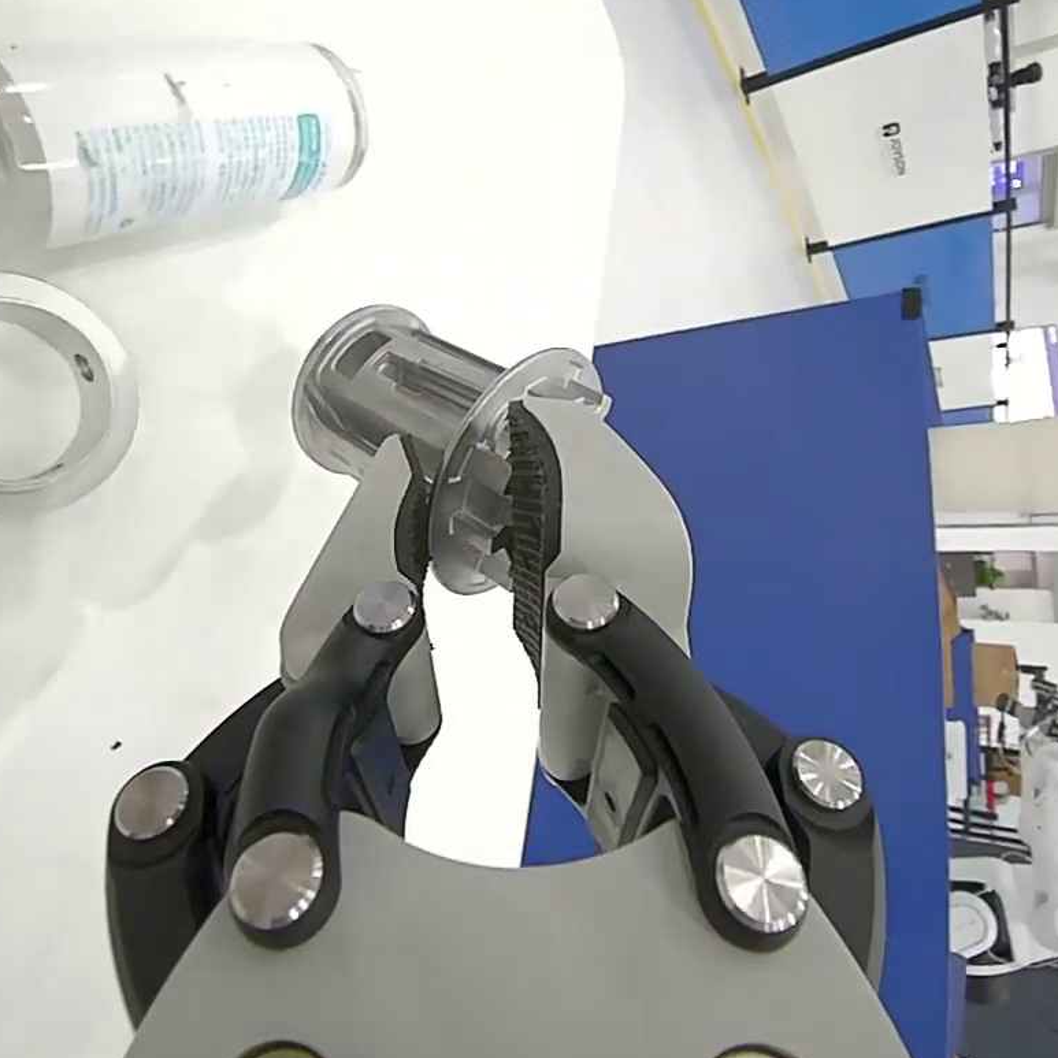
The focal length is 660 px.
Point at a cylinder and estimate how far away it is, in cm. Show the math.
Pixel: (1053, 464)
Endpoints: (1029, 421), (1033, 513)
Size in pixels = √((1033 - 1029)² + (513 - 421)²) = 92 px
Actual size ≈ 7.3 cm
Distance = focal length × actual size / size in pixels = 660 × 7.3 / 92 = 52.4 cm
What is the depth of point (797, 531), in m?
0.53
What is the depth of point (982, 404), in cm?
569.4
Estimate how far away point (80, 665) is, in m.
0.15
